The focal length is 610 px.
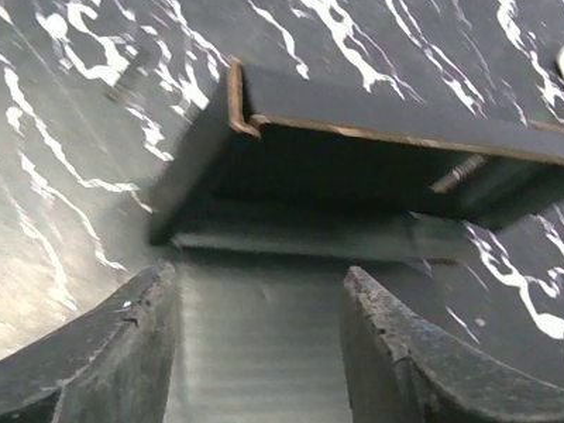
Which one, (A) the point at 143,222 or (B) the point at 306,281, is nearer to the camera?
(A) the point at 143,222

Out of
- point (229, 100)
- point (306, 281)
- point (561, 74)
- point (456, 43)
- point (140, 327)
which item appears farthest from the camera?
point (561, 74)

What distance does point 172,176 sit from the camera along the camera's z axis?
0.22 metres

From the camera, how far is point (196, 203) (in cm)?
20.8

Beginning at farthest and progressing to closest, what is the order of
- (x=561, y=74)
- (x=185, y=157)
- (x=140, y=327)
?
1. (x=561, y=74)
2. (x=185, y=157)
3. (x=140, y=327)

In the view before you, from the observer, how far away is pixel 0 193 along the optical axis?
0.685 ft

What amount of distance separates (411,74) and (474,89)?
0.165 feet

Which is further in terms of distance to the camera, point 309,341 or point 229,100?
point 309,341

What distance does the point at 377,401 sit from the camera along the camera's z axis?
0.342 ft

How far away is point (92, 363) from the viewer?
85 mm

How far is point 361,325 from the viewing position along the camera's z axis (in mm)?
119

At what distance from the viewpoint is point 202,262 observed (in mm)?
239

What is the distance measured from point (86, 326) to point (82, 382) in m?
0.03

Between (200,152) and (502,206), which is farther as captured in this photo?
(502,206)

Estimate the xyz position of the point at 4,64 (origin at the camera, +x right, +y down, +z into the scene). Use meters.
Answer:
(-0.105, -0.056, 0.227)

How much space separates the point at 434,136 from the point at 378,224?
0.277 ft

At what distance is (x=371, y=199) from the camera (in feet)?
0.81

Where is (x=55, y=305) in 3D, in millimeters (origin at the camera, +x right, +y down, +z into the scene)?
(-77, 32, 205)

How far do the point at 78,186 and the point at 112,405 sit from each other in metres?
0.15

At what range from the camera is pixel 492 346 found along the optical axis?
0.30 meters

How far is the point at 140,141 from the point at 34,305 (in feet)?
0.25

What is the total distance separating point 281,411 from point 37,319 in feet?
0.32

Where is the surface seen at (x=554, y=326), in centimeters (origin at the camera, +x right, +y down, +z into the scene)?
(14.6, 6.2, 33.0)
